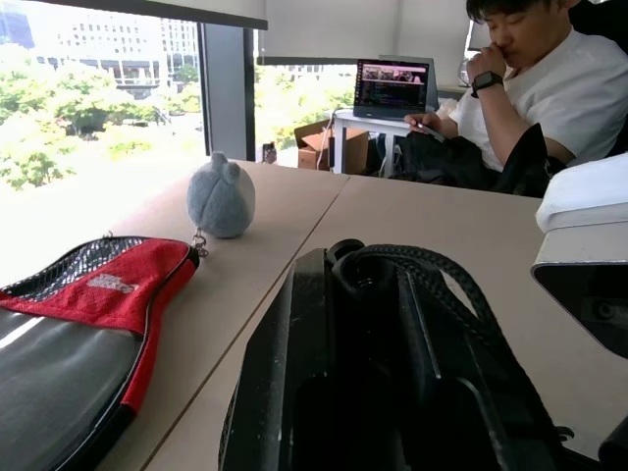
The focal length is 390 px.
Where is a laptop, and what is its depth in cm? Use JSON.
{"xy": [391, 87], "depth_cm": 114.1}
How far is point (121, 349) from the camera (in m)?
0.228
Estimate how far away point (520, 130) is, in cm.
80.6
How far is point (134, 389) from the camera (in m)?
0.206
